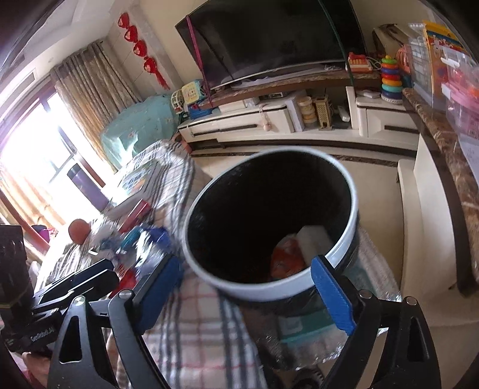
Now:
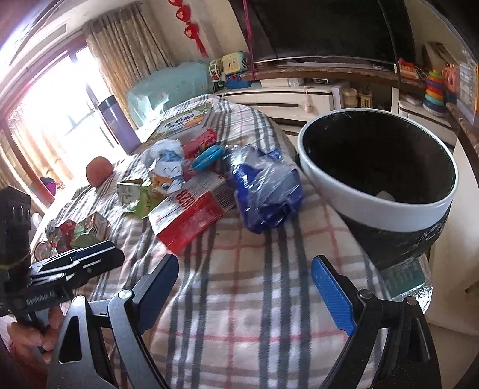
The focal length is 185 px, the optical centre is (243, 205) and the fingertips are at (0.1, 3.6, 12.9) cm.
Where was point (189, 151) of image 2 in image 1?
[130, 223]
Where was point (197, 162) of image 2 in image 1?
[122, 245]
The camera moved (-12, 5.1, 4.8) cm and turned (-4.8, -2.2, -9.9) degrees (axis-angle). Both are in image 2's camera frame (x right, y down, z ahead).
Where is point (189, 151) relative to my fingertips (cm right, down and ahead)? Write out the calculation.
In image 1: (130, 223)
Lens distortion: too large to triangulate
Depth: about 26.5 cm
Right of the camera: about -8.2 cm
Down from the camera: about -8.1 cm
Offset = (right, down, depth) - fingertips = (-8.2, -8.1, 26.5) - (0.1, 3.6, 12.9) = (-8.3, -11.7, 13.6) cm
Would closing now pinch that exact spot? no
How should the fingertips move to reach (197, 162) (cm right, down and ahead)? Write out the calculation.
In image 1: (122, 245)
Lens distortion: too large to triangulate
Depth: about 18.4 cm
Right of the camera: about -4.7 cm
Down from the camera: about -4.4 cm
Offset = (right, down, depth) - fingertips = (-4.7, -4.4, 18.4) - (0.1, 3.6, 12.9) = (-4.8, -8.0, 5.5) cm
Would closing now pinch that exact spot? no
